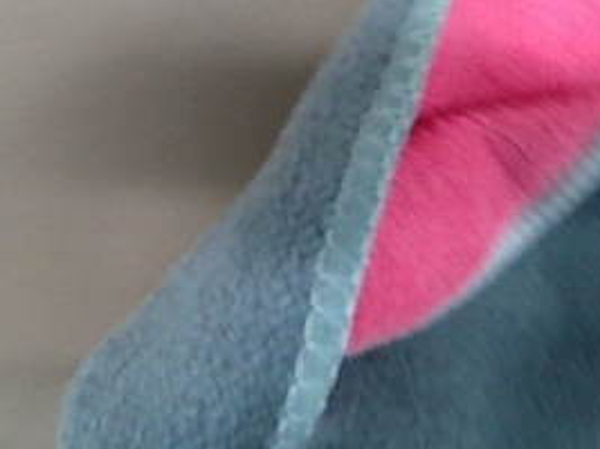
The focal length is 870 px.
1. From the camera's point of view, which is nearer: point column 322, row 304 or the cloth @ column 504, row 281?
point column 322, row 304
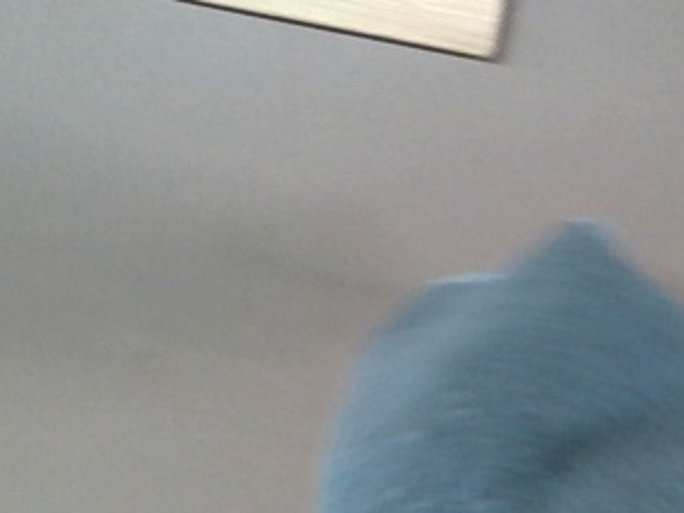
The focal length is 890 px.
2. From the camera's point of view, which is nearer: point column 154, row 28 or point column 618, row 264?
point column 618, row 264
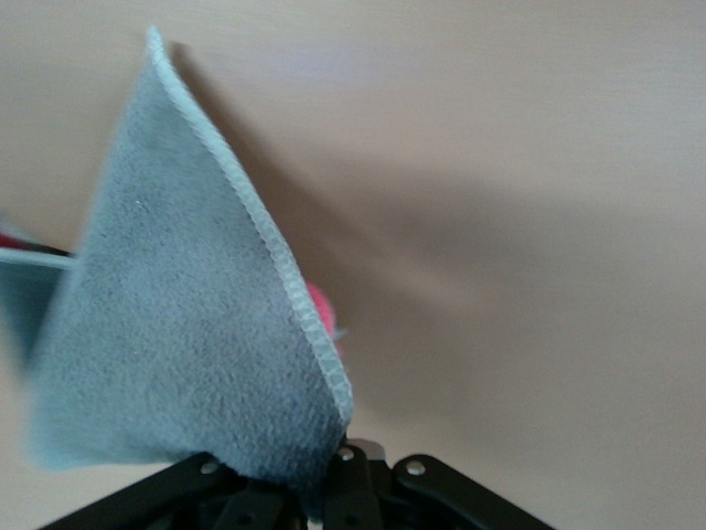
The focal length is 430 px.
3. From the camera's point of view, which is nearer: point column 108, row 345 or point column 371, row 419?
point column 108, row 345
